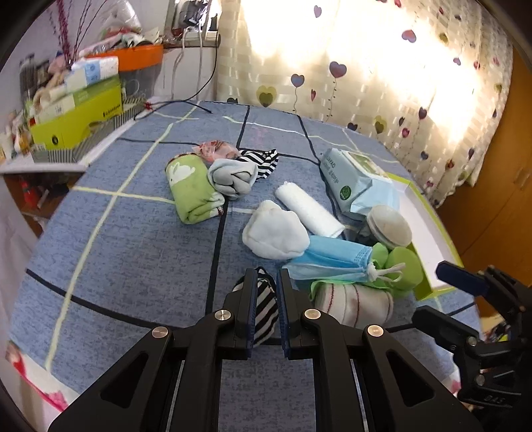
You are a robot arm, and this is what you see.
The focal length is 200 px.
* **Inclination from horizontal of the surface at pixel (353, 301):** 19°
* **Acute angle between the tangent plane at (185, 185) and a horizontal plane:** 24°
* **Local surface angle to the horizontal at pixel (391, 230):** 2°
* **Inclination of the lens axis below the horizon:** 45°
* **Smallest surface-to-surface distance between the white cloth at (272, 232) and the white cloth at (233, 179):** 2 centimetres
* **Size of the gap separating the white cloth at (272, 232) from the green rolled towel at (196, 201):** 4 centimetres
